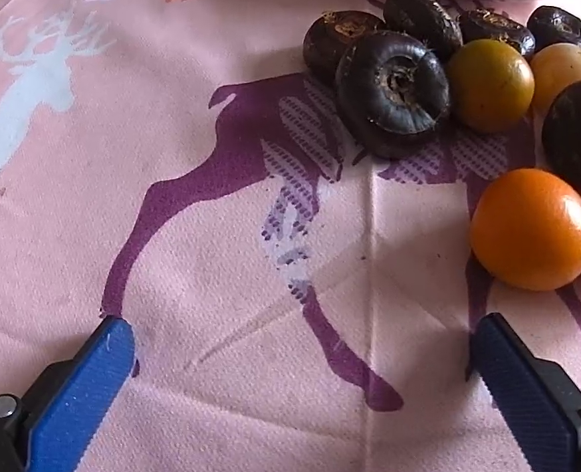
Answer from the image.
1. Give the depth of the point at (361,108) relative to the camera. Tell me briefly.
5.1in.
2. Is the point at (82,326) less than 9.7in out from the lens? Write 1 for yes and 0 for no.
1
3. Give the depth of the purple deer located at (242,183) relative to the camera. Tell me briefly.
About 5.5in.
